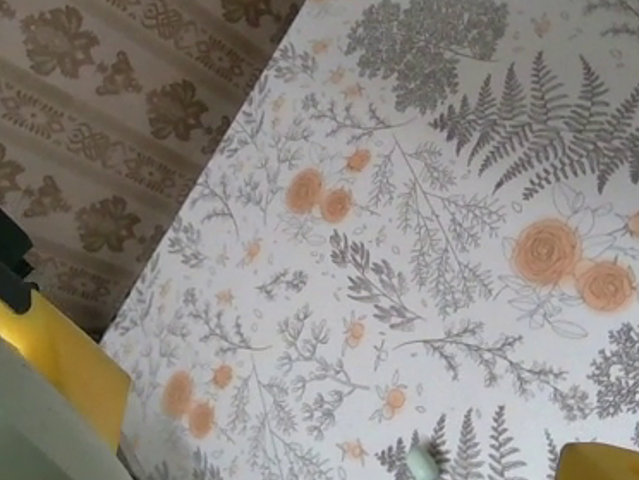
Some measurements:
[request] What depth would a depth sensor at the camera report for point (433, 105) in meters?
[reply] ~0.491m
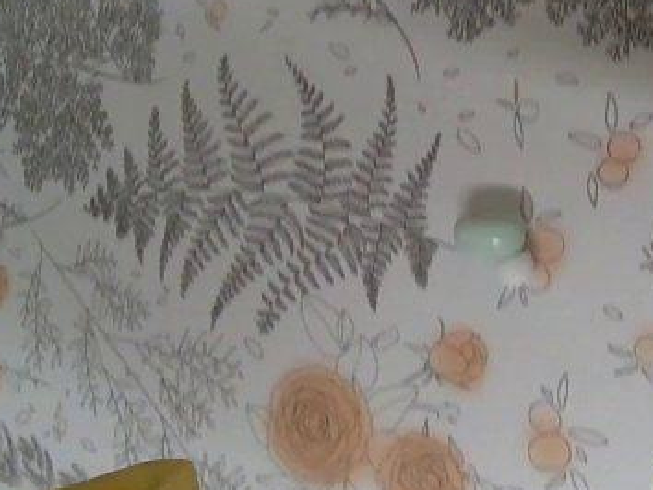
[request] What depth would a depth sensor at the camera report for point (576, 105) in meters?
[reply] ~0.209m
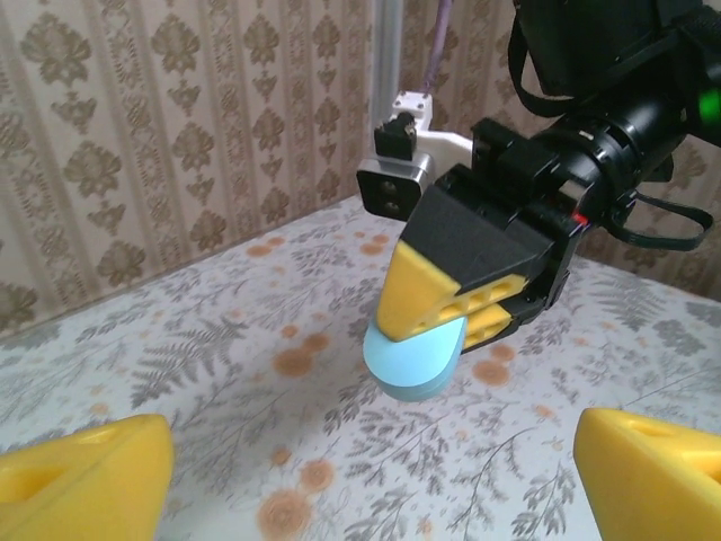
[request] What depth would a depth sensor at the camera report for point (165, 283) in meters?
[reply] ~0.618m
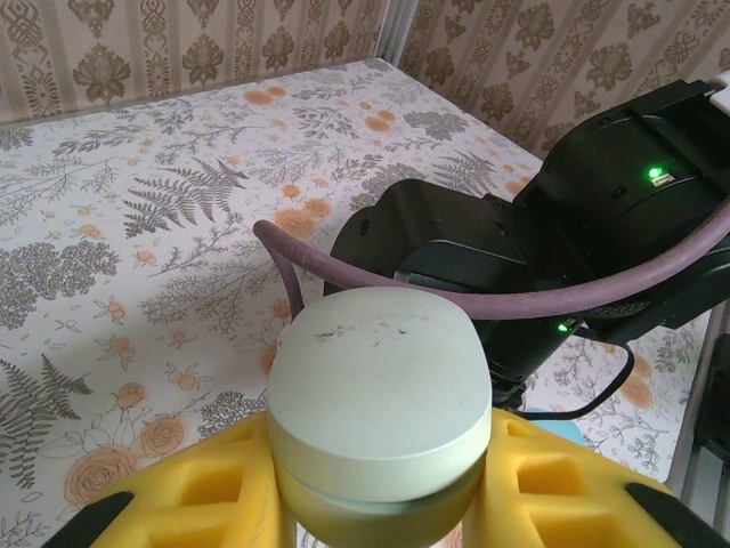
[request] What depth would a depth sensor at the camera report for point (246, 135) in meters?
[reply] ~0.577m
